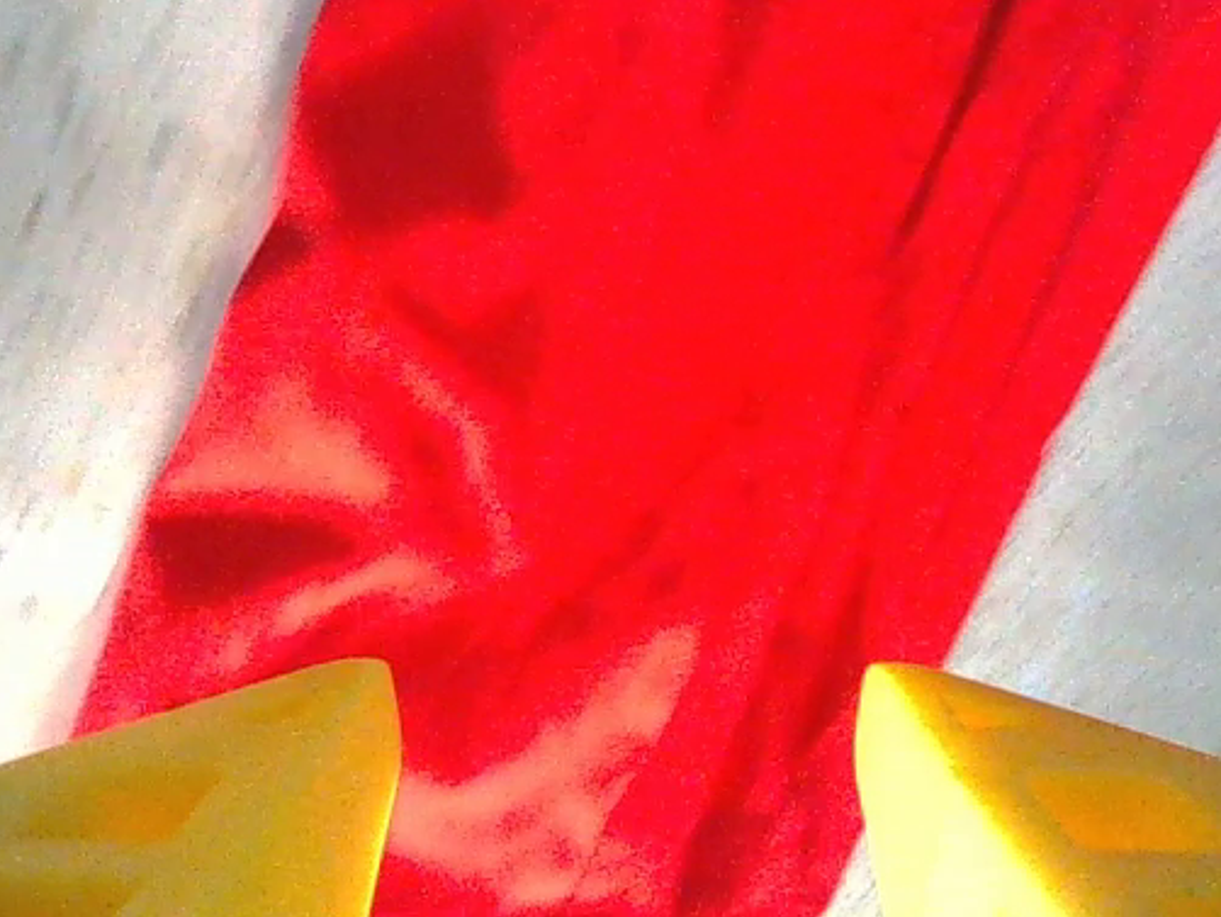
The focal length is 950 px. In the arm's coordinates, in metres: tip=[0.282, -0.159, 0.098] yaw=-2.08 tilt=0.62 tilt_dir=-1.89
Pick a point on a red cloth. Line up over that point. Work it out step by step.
Red cloth: at (755, 125)
Where the gripper would land: (337, 417)
Offset right in the image ≈ 0.087 m
Offset up in the image ≈ 0.042 m
Image right, in the arm's axes = (cos(yaw), sin(yaw)) = (cos(-2.08), sin(-2.08)) = (-0.487, -0.873)
Image up, in the arm's axes = (-sin(yaw), cos(yaw)) = (0.873, -0.487)
Move = offset right · image right + offset up · image up = 0.087 · (-0.487, -0.873) + 0.042 · (0.873, -0.487) = (-0.006, -0.096) m
New position = tip + move = (0.282, -0.159) + (-0.006, -0.096) = (0.276, -0.255) m
Distance to move = √((-0.006)² + (-0.096)²) = 0.096 m
Lined up to begin with (within 0.02 m)? 0.096 ≥ 0.02, so no
